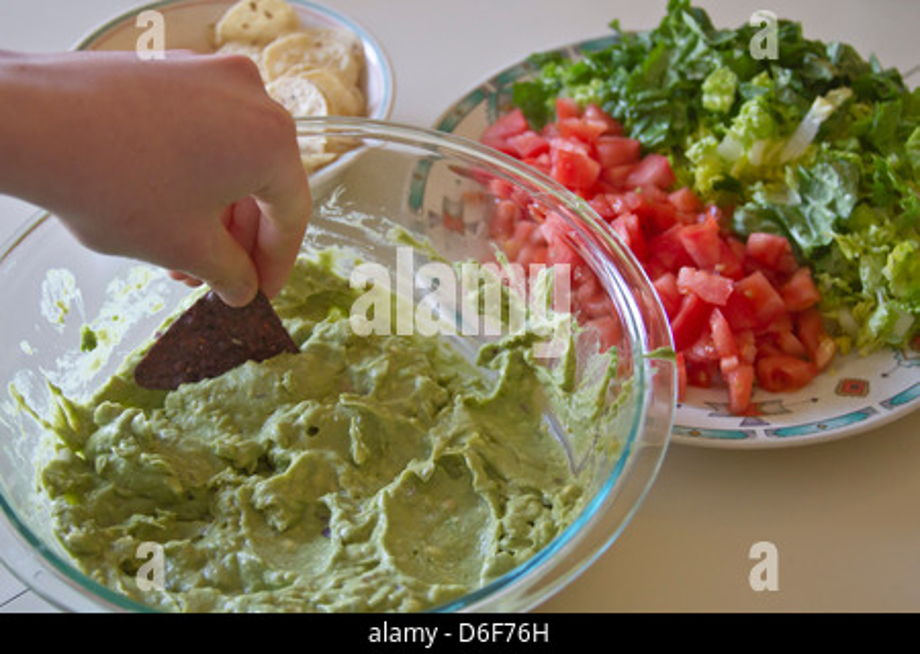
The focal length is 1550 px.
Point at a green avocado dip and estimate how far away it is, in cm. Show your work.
Location: (319, 471)
Edge pixels: (54, 499), (614, 446)
Size in pixels = √((614 - 54)² + (499 - 446)²) = 563 px
True size ≈ 19.5 cm
Distance from the camera = focal length × true size / size in pixels = 1550 × 19.5 / 563 = 53.7 cm
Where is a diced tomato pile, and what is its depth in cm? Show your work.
Location: (675, 252)
Edge pixels: (491, 125), (814, 375)
Size in pixels = √((814 - 491)² + (375 - 125)²) = 408 px
True size ≈ 16.8 cm
Distance from the camera = focal length × true size / size in pixels = 1550 × 16.8 / 408 = 63.8 cm
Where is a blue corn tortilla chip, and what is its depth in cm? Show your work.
Location: (213, 342)
Edge pixels: (135, 370), (279, 319)
Size in pixels = √((279 - 135)² + (370 - 319)²) = 153 px
True size ≈ 5.4 cm
Distance from the camera = focal length × true size / size in pixels = 1550 × 5.4 / 153 = 54.7 cm
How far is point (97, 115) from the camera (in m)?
0.432
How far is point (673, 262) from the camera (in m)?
0.640
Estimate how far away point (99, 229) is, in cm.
44.0
